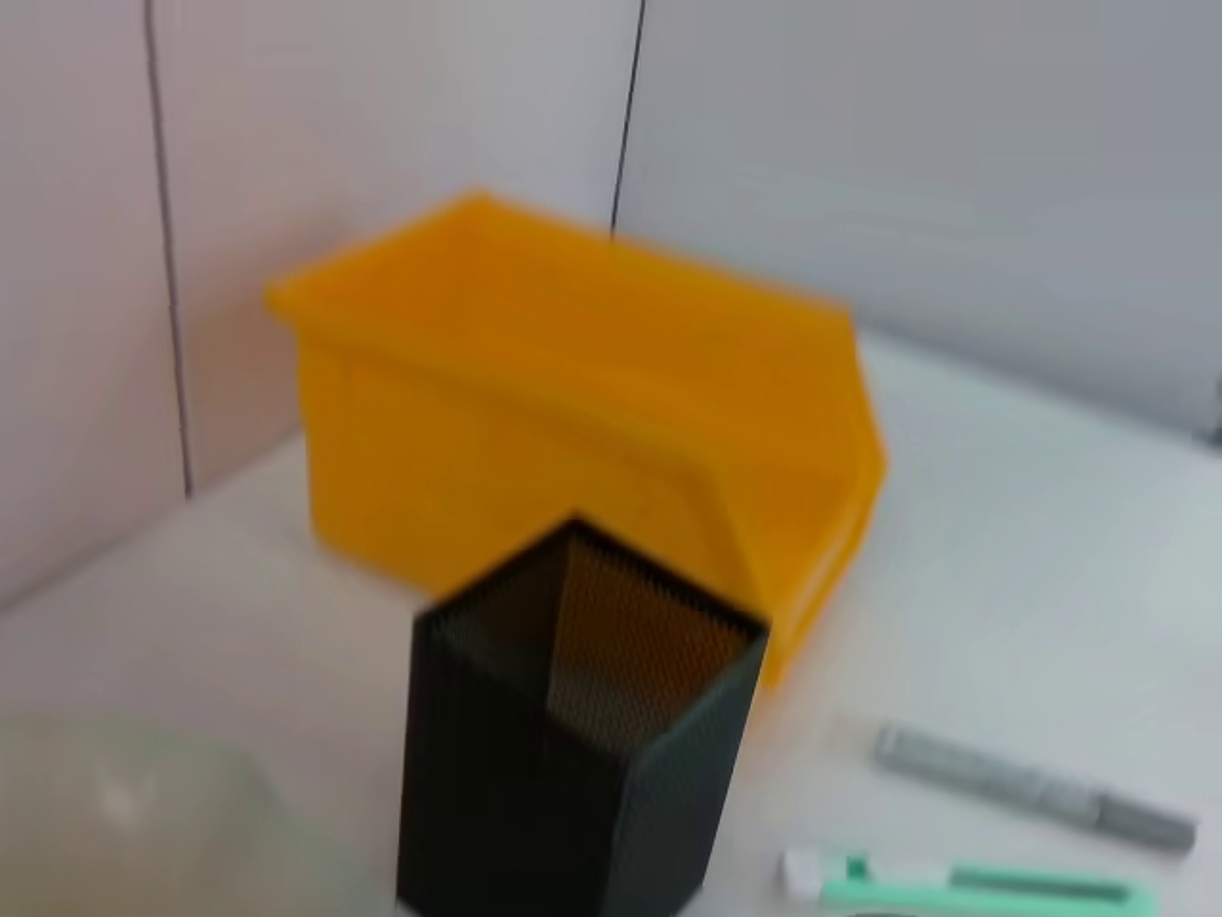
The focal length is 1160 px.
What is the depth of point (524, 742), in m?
0.29
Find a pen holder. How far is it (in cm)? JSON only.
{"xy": [571, 765], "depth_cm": 28.7}
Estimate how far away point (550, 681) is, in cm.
38.6
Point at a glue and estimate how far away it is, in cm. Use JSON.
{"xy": [1033, 788], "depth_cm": 42.1}
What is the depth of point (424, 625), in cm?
30.4
